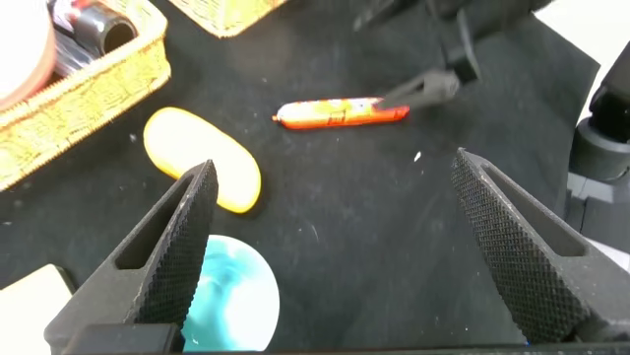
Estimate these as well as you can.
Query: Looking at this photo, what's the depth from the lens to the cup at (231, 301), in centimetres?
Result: about 26.3 cm
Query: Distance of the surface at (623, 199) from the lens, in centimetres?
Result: about 47.9 cm
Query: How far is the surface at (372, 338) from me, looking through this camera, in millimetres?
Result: about 283 mm
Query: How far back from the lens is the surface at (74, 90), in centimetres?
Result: about 25.2 cm
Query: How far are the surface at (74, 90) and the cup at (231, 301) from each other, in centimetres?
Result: about 21.2 cm
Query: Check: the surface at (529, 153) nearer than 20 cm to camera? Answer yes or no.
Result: no
